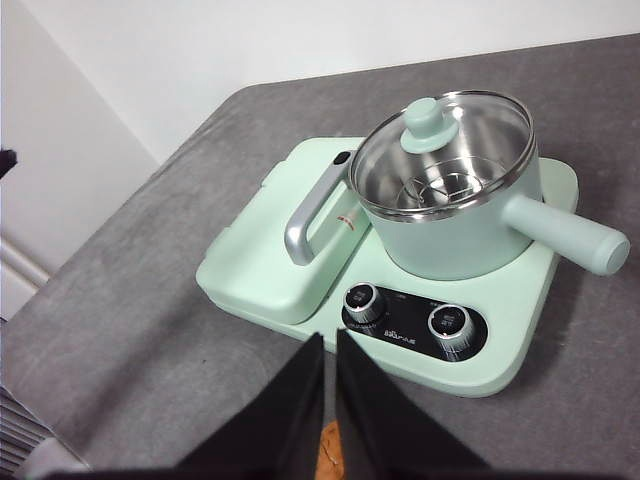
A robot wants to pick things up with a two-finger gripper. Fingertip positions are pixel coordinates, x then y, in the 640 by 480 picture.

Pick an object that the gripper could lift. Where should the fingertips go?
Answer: [[339, 290], [399, 320]]

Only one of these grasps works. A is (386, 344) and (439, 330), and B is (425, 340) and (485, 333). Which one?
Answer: B

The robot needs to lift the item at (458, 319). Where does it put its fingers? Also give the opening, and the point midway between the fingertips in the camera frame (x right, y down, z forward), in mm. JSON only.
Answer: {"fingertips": [[422, 343], [486, 320]], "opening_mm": 53, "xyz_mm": [101, 75, 362]}

